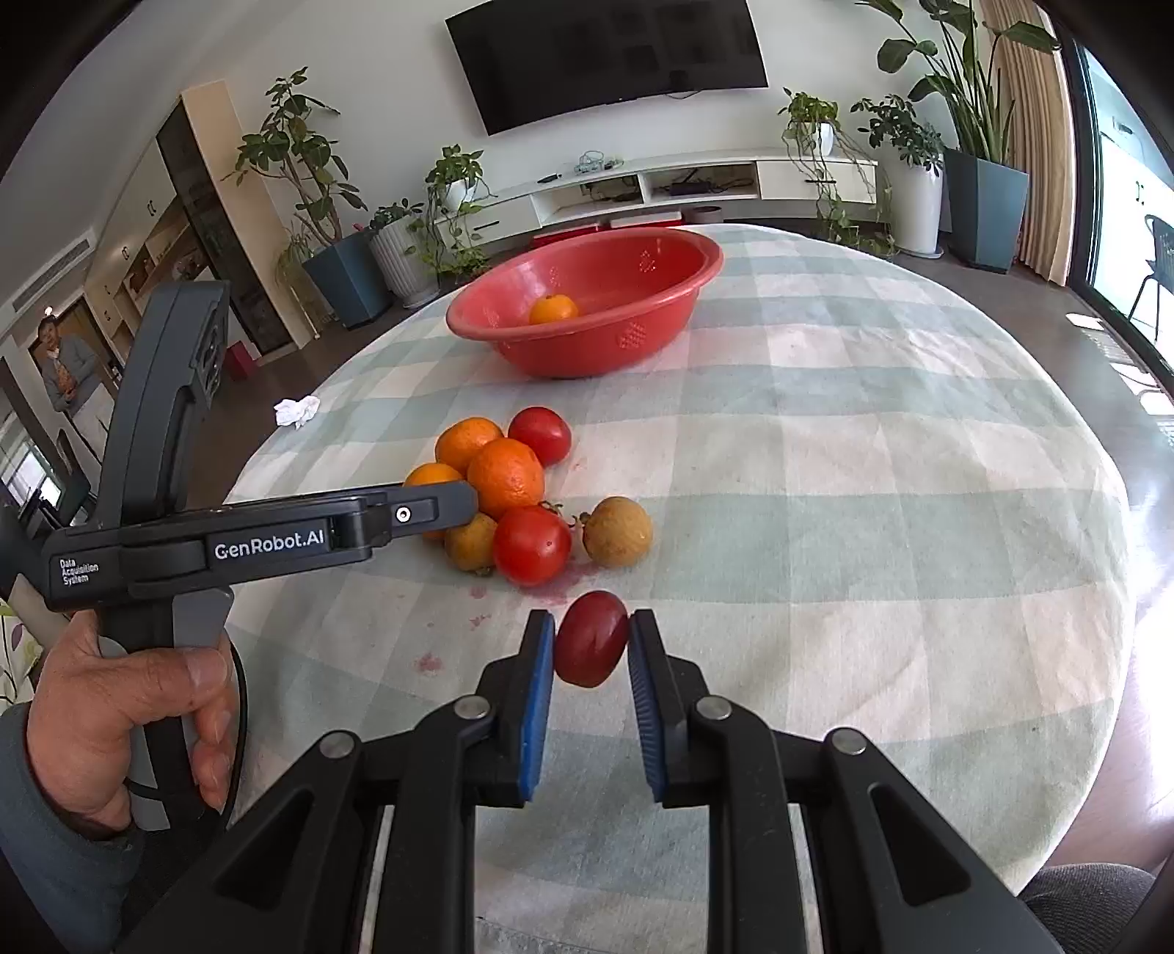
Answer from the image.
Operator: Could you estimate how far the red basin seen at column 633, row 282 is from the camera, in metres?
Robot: Depth: 0.346m.
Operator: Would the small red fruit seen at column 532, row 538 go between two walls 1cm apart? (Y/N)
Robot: N.
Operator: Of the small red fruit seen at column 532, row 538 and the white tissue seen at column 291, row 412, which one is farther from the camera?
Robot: The white tissue is more distant.
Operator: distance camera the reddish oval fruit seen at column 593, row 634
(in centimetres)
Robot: Roughly 11.7cm from the viewpoint.
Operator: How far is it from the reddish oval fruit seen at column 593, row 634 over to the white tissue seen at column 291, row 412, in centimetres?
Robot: Looks like 39.4cm.
